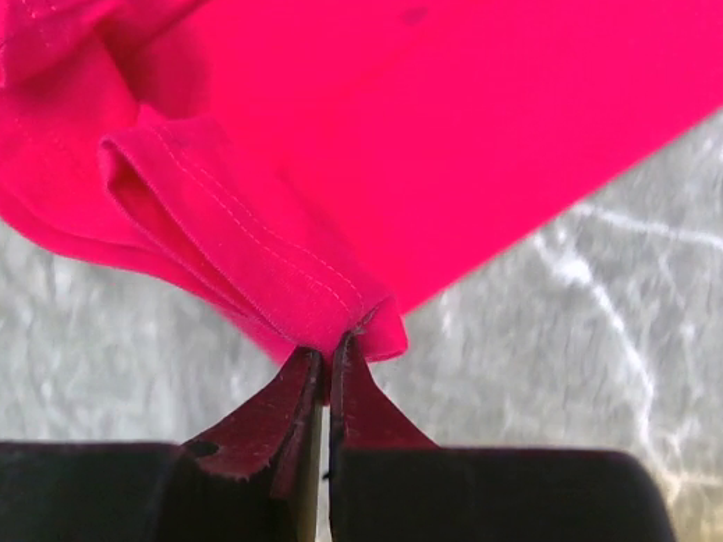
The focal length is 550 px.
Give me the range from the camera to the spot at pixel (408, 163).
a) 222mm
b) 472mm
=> a)
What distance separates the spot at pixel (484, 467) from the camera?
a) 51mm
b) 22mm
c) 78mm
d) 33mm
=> d)
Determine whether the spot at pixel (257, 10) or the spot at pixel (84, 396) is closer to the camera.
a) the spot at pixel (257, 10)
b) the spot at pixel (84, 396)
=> a)
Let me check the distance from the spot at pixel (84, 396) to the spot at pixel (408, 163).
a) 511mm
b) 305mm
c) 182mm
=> c)
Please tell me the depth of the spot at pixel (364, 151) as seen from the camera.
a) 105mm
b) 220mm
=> b)
